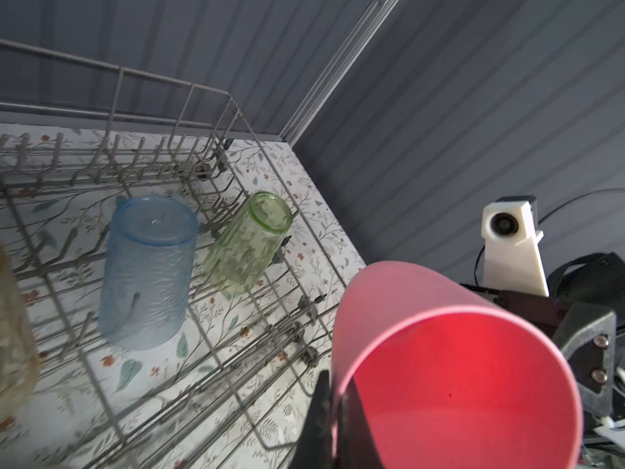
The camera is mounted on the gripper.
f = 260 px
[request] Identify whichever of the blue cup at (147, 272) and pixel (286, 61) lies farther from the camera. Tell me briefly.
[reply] Pixel (286, 61).
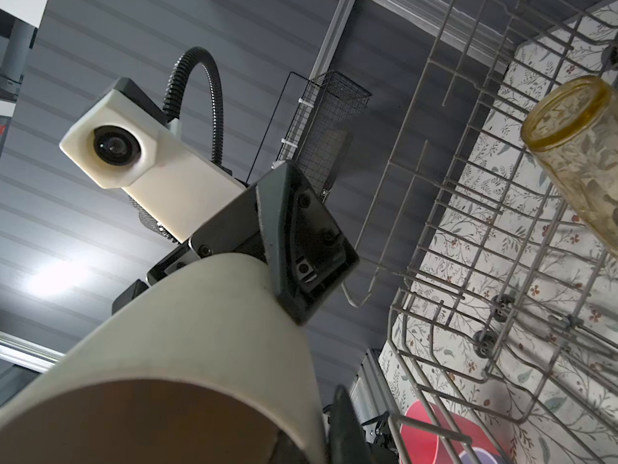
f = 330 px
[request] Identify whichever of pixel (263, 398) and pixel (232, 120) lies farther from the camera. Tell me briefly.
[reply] Pixel (232, 120).
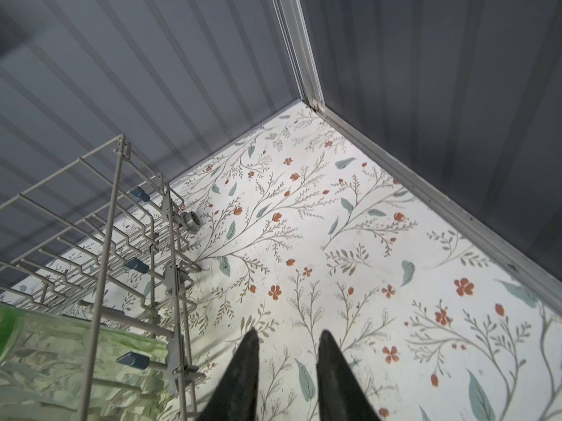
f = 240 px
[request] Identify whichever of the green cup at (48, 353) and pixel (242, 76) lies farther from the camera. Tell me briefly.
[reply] Pixel (242, 76).
